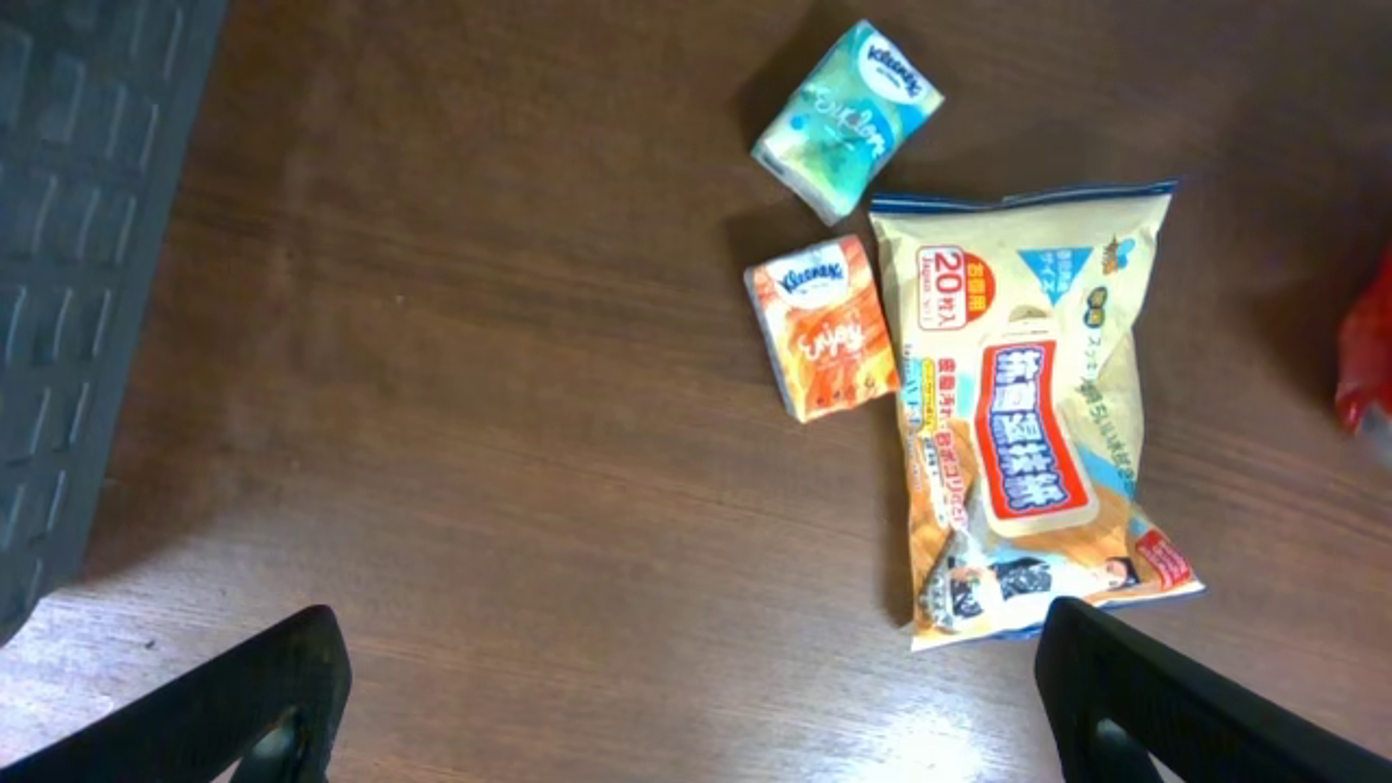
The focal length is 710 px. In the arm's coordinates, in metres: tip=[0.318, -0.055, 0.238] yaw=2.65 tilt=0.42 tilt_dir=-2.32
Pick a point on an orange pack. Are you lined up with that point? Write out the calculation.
Orange pack: pixel (814, 294)
Spot straight below the gripper: (639, 433)
Gap right in the picture ≈ 0.075 m
Gap up in the picture ≈ 0.065 m
Picture right, in the arm's axes = (cos(yaw), sin(yaw)) = (cos(2.65), sin(2.65)) = (-0.882, 0.472)
Picture up, in the arm's axes = (-sin(yaw), cos(yaw)) = (-0.472, -0.882)
Move = gap right · picture right + gap up · picture up = 0.075 · (-0.882, 0.472) + 0.065 · (-0.472, -0.882) = (-0.097, -0.022) m
Target = tip + move = (0.318, -0.055) + (-0.097, -0.022) = (0.221, -0.077) m
Distance to move = √((-0.097)² + (-0.022)²) = 0.099 m
Lined up (within 0.02 m)? 0.099 ≥ 0.02, so no
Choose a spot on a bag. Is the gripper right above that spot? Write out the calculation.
Bag: pixel (1016, 275)
Spot straight below the gripper: (639, 433)
Gap right in the picture ≈ 0.169 m
Gap up in the picture ≈ 0.076 m
Picture right, in the arm's axes = (cos(yaw), sin(yaw)) = (cos(2.65), sin(2.65)) = (-0.882, 0.472)
Picture up, in the arm's axes = (-sin(yaw), cos(yaw)) = (-0.472, -0.882)
Move = gap right · picture right + gap up · picture up = 0.169 · (-0.882, 0.472) + 0.076 · (-0.472, -0.882) = (-0.185, 0.013) m
Target = tip + move = (0.318, -0.055) + (-0.185, 0.013) = (0.133, -0.042) m
Distance to move = √((-0.185)² + 0.013²) = 0.185 m
Lined up (within 0.02 m)? 0.185 ≥ 0.02, so no
